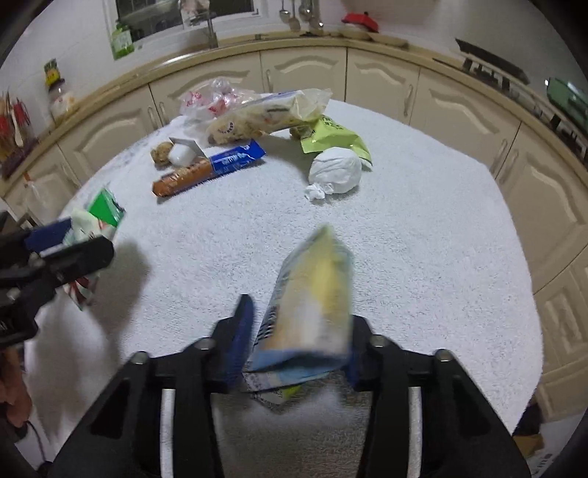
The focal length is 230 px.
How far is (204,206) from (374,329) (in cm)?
14.5

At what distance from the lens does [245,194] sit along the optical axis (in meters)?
0.171

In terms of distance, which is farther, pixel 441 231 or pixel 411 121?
pixel 411 121

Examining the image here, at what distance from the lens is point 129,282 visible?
0.420 feet

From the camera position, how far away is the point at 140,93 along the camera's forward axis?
509 millimetres

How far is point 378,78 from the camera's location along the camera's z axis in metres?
0.657

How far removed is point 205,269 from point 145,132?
788 mm

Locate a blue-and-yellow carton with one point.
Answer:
(309, 305)

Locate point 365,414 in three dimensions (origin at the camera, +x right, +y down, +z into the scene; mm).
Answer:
(36, 81, 78)

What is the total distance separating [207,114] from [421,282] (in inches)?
10.26

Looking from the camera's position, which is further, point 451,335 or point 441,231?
point 441,231

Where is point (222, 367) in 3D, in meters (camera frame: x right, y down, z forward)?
(-0.024, 0.045, 0.070)

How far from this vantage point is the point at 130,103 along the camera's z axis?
1.684ft

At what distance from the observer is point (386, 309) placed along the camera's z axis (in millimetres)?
108

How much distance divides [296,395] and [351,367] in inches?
1.31

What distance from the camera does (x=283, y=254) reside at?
13.5 cm

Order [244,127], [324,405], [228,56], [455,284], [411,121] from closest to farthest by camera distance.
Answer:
[324,405] < [455,284] < [244,127] < [228,56] < [411,121]

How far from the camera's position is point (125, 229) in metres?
0.158
